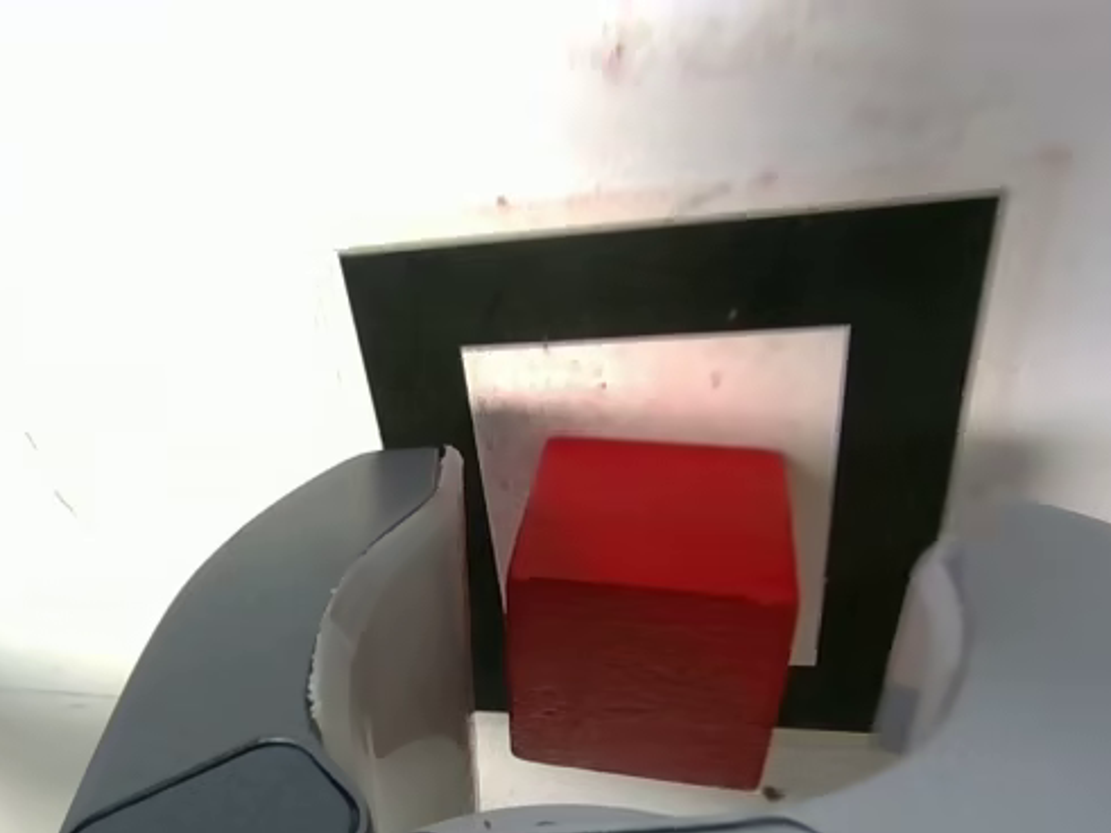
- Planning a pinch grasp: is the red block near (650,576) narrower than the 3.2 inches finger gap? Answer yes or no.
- Yes
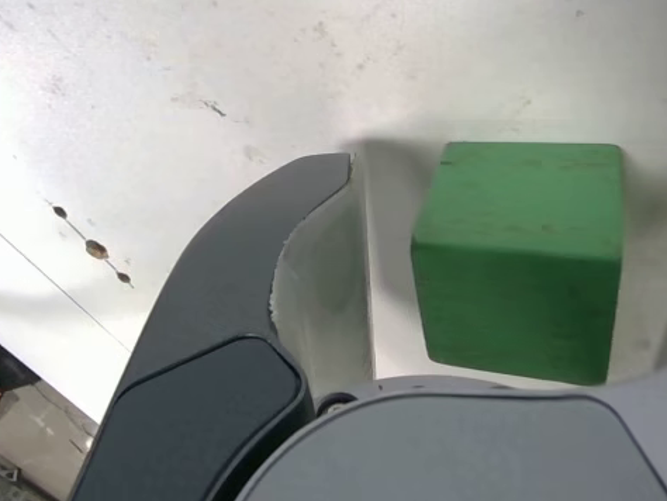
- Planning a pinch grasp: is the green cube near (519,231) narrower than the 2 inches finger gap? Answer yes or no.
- Yes
